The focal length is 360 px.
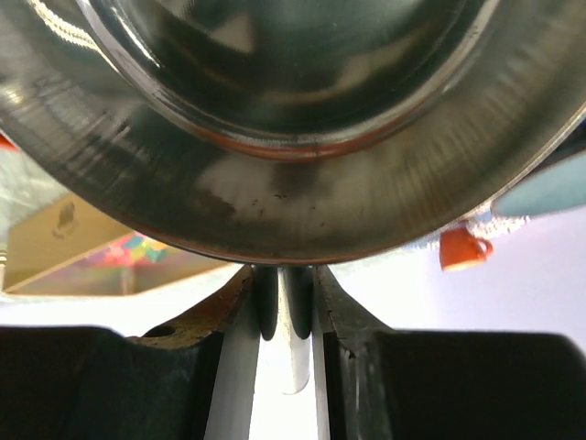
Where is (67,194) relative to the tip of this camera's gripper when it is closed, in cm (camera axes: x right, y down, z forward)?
(-15.5, -3.5, 9.7)

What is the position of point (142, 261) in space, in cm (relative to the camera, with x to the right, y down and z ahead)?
(-15.9, 4.3, 36.1)

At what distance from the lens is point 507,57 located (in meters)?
0.097

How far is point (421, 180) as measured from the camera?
10.2cm

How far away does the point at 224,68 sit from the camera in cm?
10.6

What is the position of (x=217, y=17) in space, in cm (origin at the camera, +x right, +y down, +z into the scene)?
(-2.3, -5.6, 9.9)

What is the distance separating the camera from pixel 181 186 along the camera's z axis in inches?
4.04

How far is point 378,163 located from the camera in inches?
4.24

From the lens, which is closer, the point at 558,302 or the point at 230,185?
the point at 230,185

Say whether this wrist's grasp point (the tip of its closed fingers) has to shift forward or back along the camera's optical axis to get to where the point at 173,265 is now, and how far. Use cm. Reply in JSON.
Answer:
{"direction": "forward", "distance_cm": 19.4}

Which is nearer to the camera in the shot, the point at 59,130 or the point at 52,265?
the point at 59,130

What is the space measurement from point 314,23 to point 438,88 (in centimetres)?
4.1

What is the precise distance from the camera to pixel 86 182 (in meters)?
0.097

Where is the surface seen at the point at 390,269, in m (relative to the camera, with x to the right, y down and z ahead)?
(0.190, 0.108, 0.758)

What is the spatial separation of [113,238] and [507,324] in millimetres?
593

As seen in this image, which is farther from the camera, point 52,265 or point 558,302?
point 558,302

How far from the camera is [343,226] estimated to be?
98 mm

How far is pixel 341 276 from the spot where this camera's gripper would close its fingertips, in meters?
0.699

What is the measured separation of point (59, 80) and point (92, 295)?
29.6 cm

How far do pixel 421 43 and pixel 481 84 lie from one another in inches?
0.82

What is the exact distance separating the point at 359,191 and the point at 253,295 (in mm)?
43

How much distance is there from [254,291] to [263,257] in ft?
0.051

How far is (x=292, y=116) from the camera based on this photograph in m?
0.111

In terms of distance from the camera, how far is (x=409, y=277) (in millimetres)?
722

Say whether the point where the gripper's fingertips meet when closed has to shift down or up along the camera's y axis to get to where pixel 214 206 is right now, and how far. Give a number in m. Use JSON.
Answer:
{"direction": "up", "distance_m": 0.022}

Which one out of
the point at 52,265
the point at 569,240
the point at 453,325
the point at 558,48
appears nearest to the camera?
the point at 558,48

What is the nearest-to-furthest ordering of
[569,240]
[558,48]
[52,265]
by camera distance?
[558,48]
[52,265]
[569,240]
